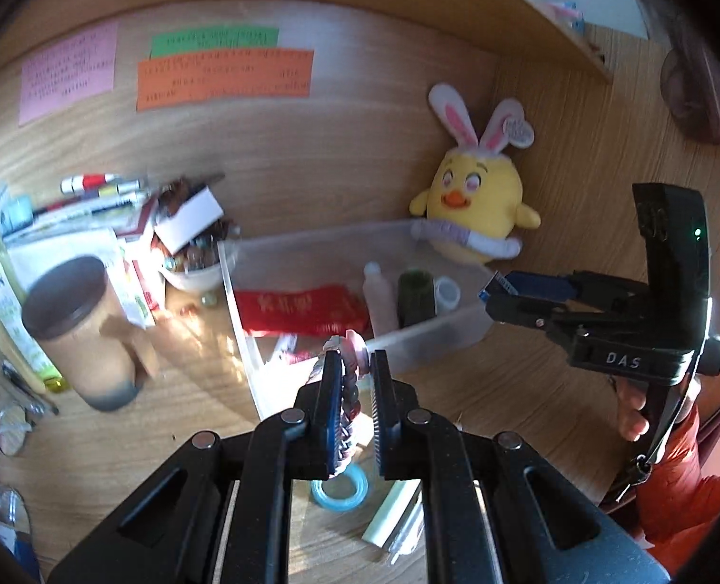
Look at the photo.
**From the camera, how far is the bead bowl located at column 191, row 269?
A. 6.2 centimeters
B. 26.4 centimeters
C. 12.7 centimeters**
B.

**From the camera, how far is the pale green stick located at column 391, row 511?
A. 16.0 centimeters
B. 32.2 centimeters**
A.

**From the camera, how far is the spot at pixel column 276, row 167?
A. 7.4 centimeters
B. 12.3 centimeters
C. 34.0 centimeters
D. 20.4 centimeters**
C.

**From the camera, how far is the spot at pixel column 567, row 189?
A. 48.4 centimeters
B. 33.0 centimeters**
B.

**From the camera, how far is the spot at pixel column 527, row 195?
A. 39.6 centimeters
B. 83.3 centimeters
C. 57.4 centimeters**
A.

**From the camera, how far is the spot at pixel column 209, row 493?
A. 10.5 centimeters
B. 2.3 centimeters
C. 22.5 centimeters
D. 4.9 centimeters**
D.

